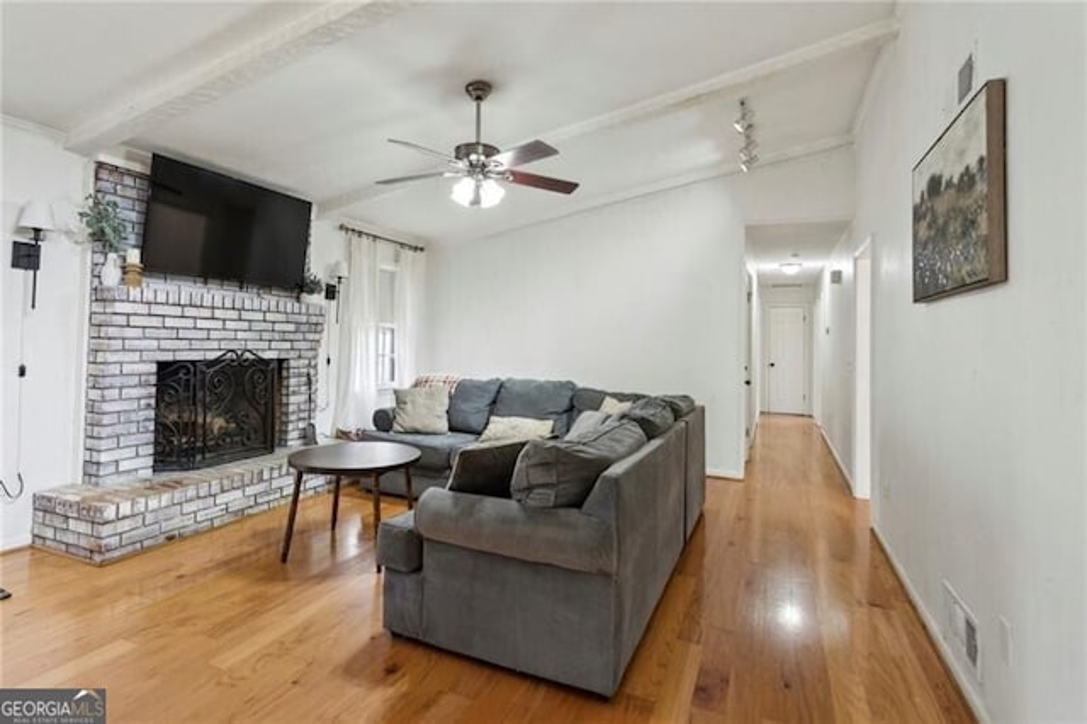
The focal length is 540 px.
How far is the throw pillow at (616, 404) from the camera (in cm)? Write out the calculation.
Edge pixels: (601, 402), (628, 409)
Actual size: about 22.5 cm
Size in pixels = sqrt((628 - 601)^2 + (409 - 402)^2) = 28 px
Distance from the camera = focal length * actual size / size in pixels = 540 * 22.5 / 28 = 433.9 cm
